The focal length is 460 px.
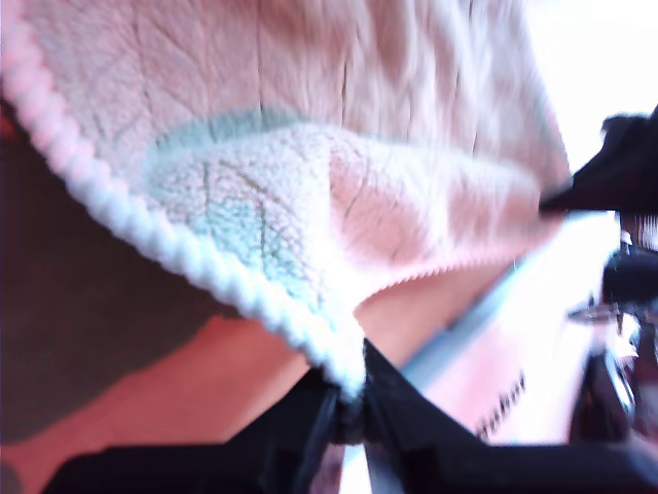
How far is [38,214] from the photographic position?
122 mm

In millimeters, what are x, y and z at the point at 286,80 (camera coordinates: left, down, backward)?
(18, -62, -167)

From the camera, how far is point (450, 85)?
0.785 feet

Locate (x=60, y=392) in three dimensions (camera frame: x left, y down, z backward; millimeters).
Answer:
(78, 39, -132)

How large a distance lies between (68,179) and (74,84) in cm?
2.5

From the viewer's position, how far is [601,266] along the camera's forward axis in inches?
19.47

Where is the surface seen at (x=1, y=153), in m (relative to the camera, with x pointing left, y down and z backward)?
(0.082, -0.024, -0.114)

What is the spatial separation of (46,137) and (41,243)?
2.7 cm

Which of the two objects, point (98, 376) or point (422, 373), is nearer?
point (98, 376)

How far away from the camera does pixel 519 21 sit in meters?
0.281

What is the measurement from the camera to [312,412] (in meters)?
0.090

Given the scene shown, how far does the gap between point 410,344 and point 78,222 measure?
0.180 meters

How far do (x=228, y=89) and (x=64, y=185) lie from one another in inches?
2.30

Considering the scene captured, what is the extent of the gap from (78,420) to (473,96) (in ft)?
0.768

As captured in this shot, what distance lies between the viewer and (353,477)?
0.235m

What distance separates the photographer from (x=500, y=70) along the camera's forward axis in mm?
272

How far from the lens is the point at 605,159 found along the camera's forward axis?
289 millimetres

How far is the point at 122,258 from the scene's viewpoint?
13.9 cm

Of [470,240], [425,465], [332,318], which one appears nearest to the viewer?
[425,465]

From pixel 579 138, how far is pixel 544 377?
0.207m

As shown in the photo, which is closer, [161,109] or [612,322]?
[161,109]

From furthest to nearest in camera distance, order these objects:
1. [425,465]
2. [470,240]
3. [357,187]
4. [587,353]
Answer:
[587,353] > [470,240] > [357,187] > [425,465]

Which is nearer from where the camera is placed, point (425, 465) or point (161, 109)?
point (425, 465)
